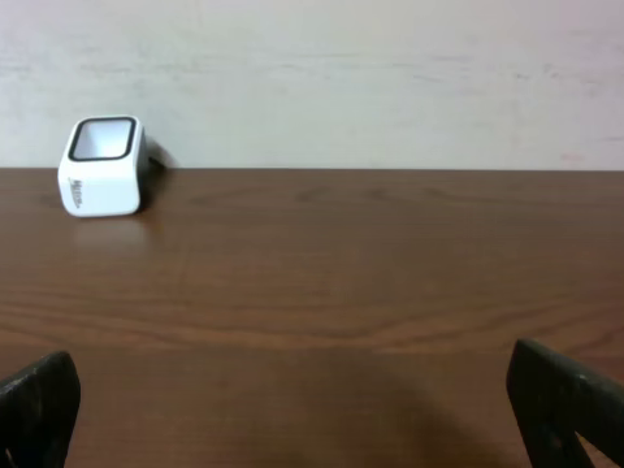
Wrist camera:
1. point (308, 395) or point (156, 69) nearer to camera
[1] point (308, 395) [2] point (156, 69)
[1] point (308, 395)
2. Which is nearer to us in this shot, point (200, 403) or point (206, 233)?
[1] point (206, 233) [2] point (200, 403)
[2] point (200, 403)
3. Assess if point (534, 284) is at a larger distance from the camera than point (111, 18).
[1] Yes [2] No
[2] No
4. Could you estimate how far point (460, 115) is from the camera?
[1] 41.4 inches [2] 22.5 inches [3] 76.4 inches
[2] 22.5 inches
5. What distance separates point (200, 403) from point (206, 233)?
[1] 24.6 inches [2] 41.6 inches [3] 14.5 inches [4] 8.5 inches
[4] 8.5 inches
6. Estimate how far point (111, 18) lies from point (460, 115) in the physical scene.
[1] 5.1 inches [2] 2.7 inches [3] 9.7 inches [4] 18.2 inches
[4] 18.2 inches
